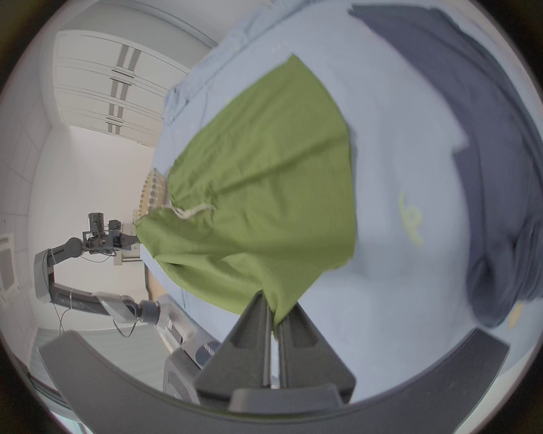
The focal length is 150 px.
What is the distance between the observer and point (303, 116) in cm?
17.5

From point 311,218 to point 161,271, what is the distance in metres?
0.619

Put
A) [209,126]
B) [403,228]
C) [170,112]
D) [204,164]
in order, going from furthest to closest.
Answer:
[170,112]
[209,126]
[204,164]
[403,228]

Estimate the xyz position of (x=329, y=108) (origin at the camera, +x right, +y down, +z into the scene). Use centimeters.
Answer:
(7.6, -14.1, 15.5)

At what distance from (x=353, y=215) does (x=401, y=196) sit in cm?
5.2

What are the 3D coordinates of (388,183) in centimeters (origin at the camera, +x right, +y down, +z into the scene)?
(11.5, -3.3, 11.8)

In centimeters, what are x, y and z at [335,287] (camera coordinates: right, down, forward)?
(6.9, 7.4, 13.9)

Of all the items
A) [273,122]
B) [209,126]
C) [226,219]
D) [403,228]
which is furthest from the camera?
[209,126]

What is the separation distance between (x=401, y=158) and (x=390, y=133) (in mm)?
32

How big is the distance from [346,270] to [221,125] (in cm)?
36.0

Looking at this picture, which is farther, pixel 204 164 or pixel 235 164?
pixel 204 164

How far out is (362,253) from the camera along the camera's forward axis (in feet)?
0.420

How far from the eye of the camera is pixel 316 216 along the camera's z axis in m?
0.157

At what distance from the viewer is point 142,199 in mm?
585

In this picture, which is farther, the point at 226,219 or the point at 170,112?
the point at 170,112

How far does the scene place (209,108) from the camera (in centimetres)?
37.5

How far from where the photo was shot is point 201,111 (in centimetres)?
41.6

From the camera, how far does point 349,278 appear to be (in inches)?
5.19

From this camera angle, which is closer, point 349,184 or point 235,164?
point 349,184

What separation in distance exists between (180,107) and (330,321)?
104.6 centimetres

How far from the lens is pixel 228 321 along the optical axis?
0.756ft

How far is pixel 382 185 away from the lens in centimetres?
12.1

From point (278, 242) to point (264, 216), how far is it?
41mm
